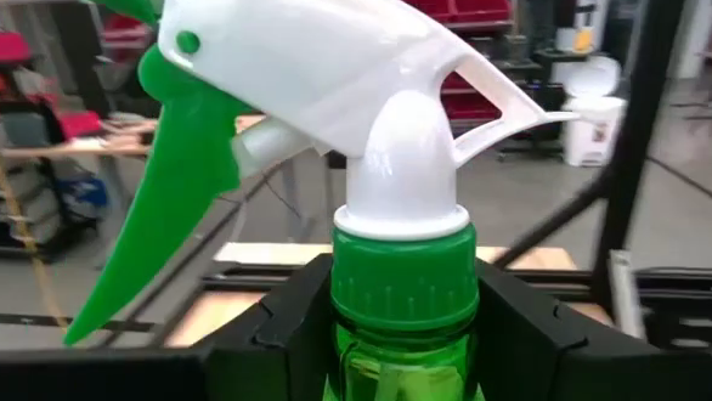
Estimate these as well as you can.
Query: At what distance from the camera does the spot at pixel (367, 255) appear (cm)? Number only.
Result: 7.2
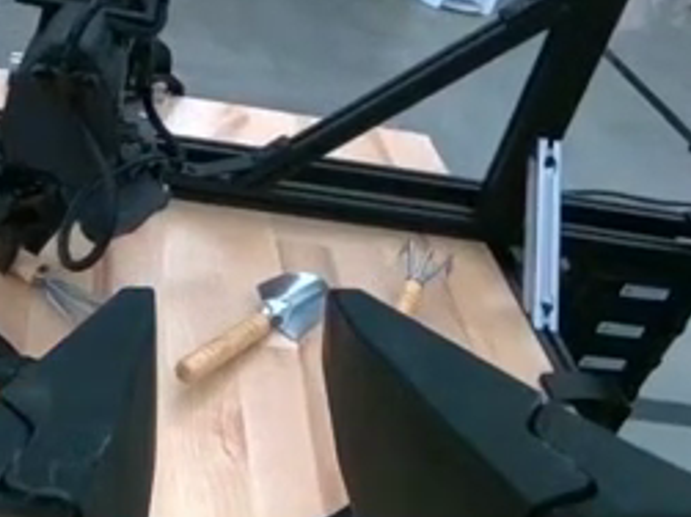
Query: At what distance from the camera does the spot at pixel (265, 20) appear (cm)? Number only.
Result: 343.9
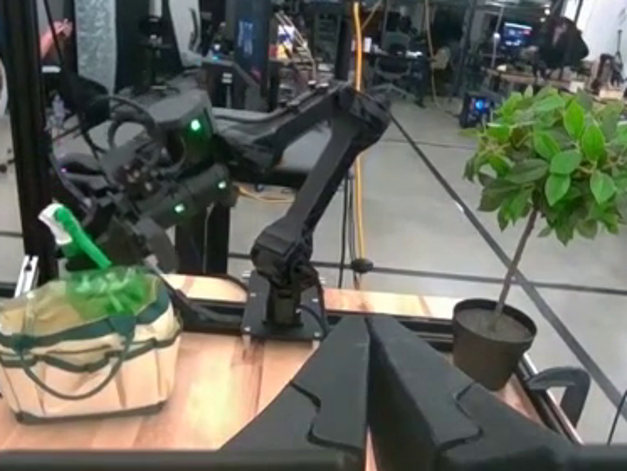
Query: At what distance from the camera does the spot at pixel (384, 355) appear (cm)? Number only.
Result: 8.6
